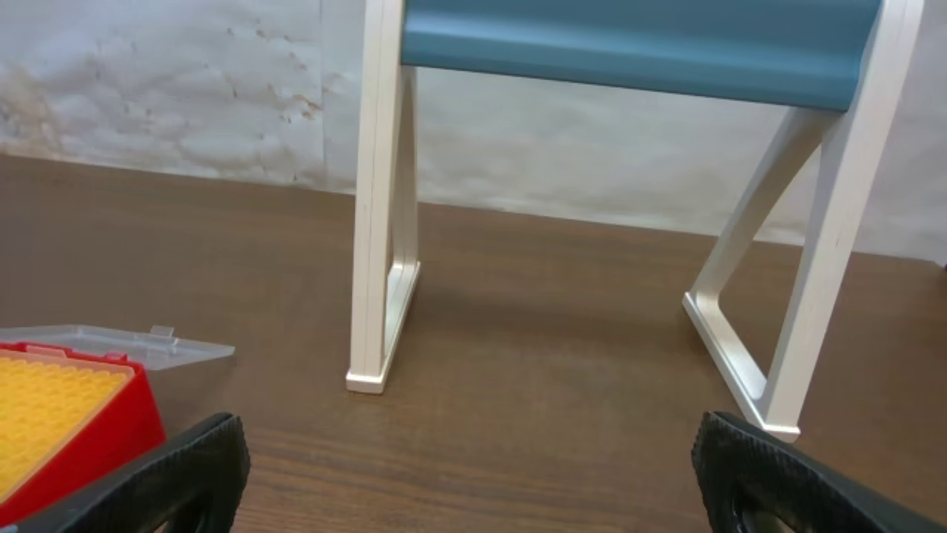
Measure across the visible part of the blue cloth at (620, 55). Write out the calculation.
Actual size ≈ 25.8 cm
Edges: (403, 55), (861, 55)
Size in pixels = 861 - 403 = 458 px
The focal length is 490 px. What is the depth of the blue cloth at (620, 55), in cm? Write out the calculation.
Depth = focal length × actual size / size in pixels = 490 × 25.8 / 458 = 27.6 cm
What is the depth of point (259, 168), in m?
0.628
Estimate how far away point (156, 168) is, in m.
0.638
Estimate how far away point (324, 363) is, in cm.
36.2
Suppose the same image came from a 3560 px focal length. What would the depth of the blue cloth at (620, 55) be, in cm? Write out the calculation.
Depth = focal length × actual size / size in pixels = 3560 × 25.8 / 458 = 200.5 cm
